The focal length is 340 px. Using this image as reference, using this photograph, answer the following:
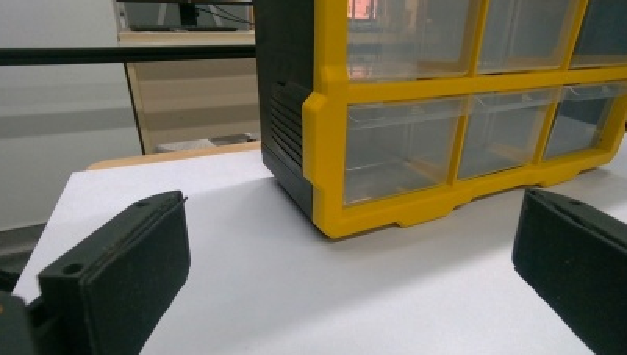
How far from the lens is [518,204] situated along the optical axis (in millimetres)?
326

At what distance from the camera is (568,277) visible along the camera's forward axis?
0.254ft

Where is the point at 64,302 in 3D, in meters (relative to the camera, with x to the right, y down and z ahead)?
(-0.039, 0.020, 0.053)

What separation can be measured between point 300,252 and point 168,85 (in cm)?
120.2

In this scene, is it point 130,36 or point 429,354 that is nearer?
point 429,354

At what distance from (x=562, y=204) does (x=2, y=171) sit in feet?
5.062

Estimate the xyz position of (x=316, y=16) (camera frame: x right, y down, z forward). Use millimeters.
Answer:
(2, -96, 203)

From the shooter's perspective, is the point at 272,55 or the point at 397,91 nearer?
the point at 397,91

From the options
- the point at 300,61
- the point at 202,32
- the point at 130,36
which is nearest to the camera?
the point at 300,61

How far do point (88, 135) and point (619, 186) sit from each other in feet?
4.700

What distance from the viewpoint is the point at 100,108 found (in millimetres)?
1205

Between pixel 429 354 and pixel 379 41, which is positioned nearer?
pixel 429 354

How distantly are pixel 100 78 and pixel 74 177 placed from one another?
39.17 inches

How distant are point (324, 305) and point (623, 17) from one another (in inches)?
15.45

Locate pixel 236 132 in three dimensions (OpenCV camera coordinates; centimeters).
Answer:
(-32.6, -19.3, 145.0)

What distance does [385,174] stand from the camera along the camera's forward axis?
277mm

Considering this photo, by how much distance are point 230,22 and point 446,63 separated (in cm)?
175.9

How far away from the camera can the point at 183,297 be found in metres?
0.211

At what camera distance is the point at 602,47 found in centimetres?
33.2

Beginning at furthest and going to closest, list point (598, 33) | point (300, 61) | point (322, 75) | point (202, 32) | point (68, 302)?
point (202, 32), point (598, 33), point (300, 61), point (322, 75), point (68, 302)

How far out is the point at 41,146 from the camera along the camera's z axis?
1.167 m

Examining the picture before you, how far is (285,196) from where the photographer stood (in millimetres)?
337

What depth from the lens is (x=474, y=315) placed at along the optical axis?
201 mm
